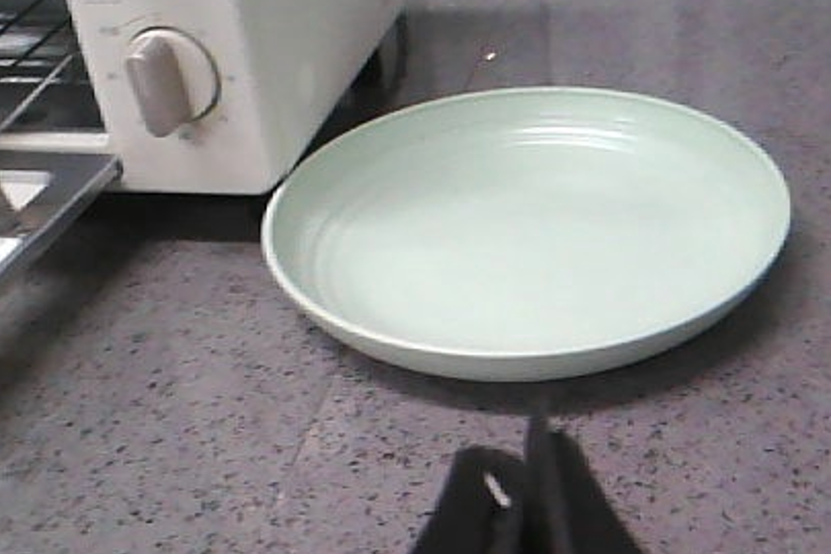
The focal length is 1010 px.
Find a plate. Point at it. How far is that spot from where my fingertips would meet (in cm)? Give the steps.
Where the fingertips would meet: pixel (526, 522), depth ≈ 11.7 cm
Plate: pixel (518, 232), depth ≈ 40.5 cm
Forward = object depth − fingertip depth = 40.5 − 11.7 = 28.8 cm
Right of the fingertips ≈ 0.4 cm
Down from the fingertips ≈ -3.7 cm
Distance = √(forward² + right² + down²) = √(28.8² + 0.4² + (-3.7)²) = 29.0 cm
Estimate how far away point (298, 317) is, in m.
0.374
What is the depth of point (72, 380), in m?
0.350
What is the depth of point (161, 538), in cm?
28.7
